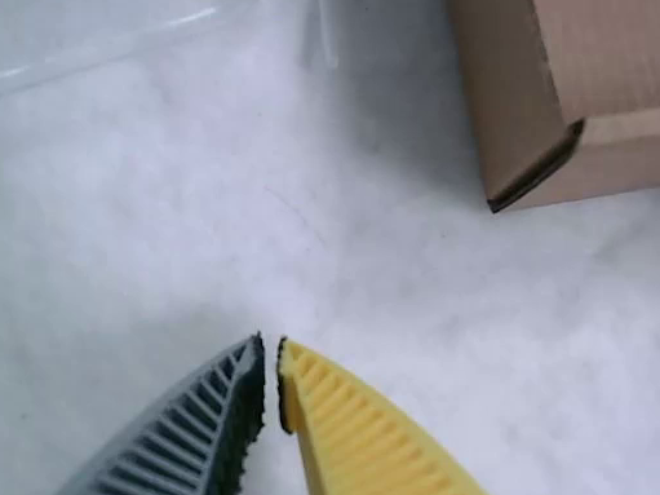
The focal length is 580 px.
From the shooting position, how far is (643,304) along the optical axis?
0.145m

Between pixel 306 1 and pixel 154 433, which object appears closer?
pixel 154 433

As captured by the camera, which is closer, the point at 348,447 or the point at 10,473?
the point at 348,447

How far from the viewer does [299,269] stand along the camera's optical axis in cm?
15.0

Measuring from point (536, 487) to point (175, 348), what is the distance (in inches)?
3.71

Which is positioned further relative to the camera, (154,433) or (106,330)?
(106,330)

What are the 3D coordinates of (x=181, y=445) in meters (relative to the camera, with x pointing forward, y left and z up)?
(0.096, 0.025, -0.033)

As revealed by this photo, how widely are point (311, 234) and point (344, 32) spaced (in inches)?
2.20

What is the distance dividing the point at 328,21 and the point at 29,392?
12.6 centimetres

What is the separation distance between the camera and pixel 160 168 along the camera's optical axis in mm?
156

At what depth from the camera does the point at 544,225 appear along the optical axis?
0.149m

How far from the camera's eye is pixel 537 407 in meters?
0.141

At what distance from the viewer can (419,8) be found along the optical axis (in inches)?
6.31

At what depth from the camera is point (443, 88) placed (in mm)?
156

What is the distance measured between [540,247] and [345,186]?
51mm

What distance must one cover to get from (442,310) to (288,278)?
4.0 centimetres

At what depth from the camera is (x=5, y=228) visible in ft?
0.507

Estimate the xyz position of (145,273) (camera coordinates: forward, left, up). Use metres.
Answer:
(0.151, 0.048, -0.007)

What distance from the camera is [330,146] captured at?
155 millimetres

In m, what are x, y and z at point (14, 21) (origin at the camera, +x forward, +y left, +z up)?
(0.164, 0.089, 0.064)

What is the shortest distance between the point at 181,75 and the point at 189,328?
69mm
